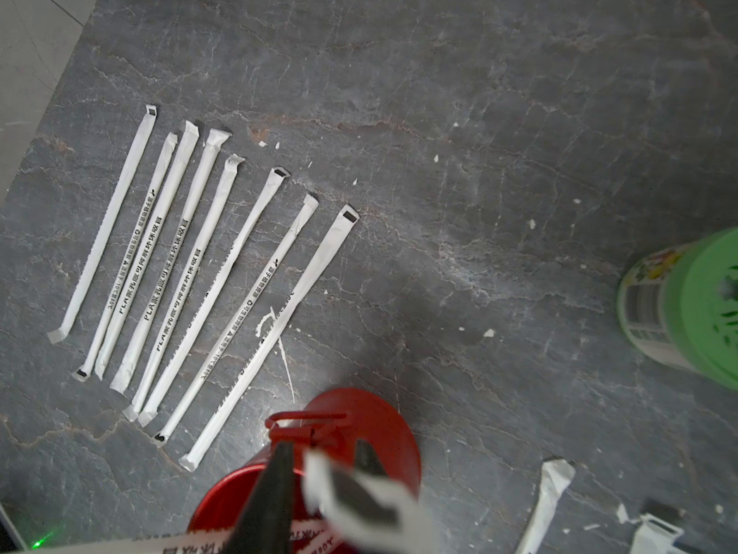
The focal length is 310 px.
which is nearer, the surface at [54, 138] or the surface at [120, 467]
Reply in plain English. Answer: Of the surface at [54, 138] and the surface at [120, 467], the one in front from the camera's view is the surface at [120, 467].
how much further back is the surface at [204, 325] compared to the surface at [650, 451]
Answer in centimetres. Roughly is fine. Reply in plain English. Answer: Seen from the camera, the surface at [204, 325] lies further off than the surface at [650, 451] by about 5 cm.
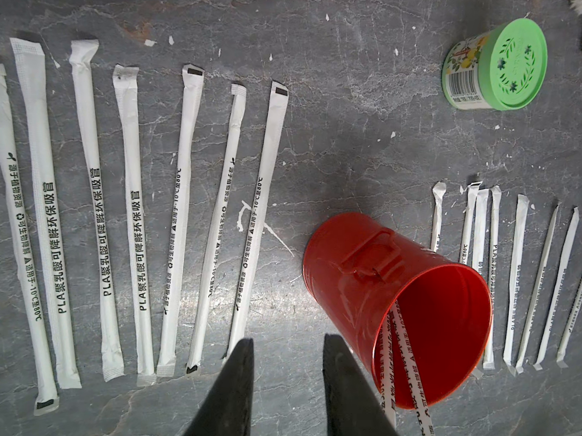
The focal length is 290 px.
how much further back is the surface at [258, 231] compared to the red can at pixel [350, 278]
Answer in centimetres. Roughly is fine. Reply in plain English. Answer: Seen from the camera, the surface at [258, 231] lies further off than the red can at pixel [350, 278] by about 5 cm.
